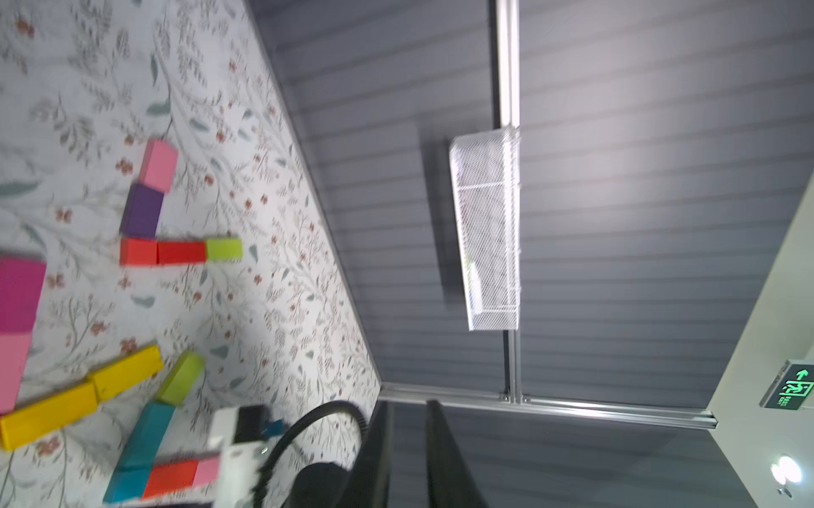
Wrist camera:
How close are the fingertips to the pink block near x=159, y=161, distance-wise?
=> 17.3 inches
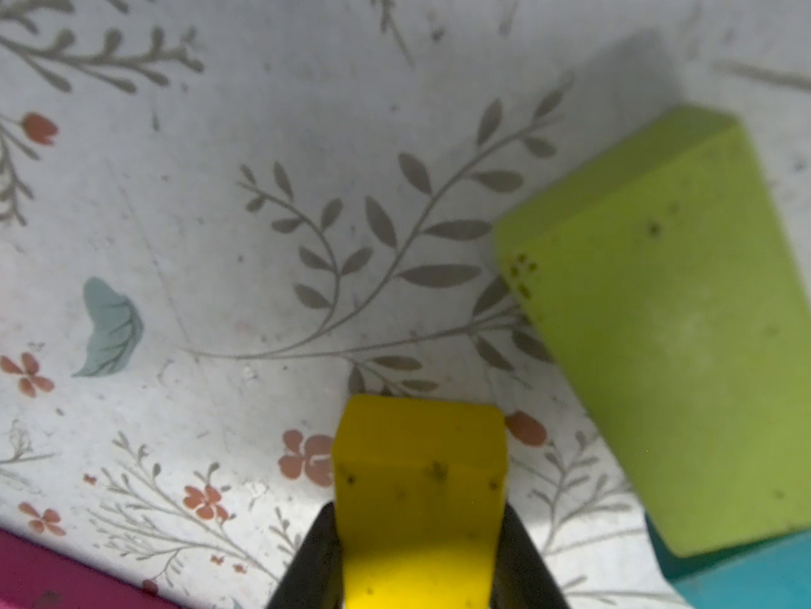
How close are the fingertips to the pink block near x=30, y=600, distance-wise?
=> 4.6 inches
